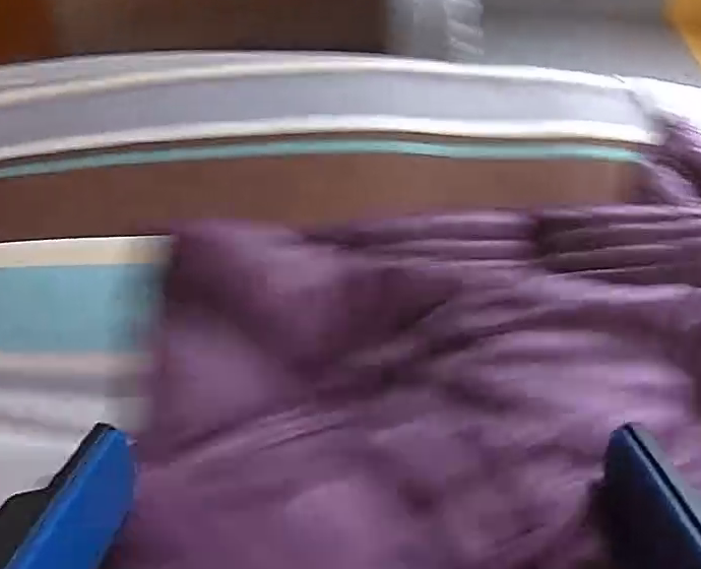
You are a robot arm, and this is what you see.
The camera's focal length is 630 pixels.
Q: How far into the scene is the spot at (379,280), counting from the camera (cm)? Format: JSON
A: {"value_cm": 16.4}
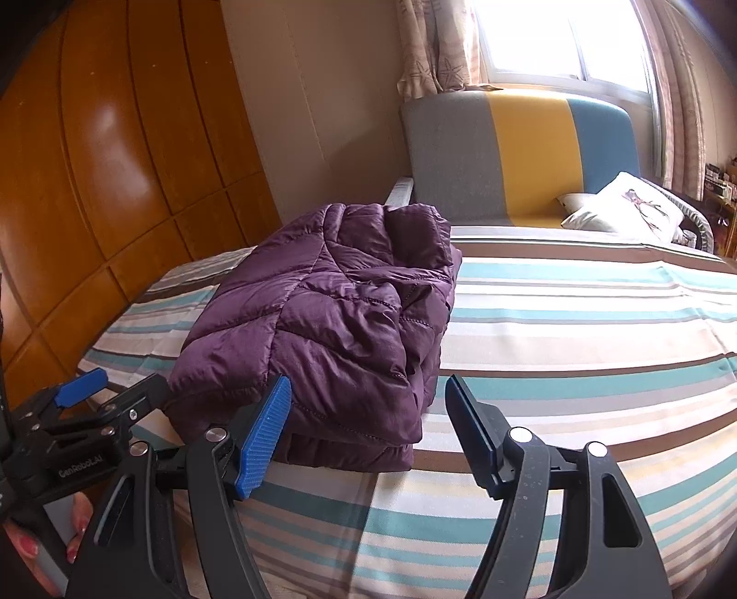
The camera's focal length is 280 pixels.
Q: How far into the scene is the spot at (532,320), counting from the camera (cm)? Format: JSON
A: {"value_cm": 27.7}
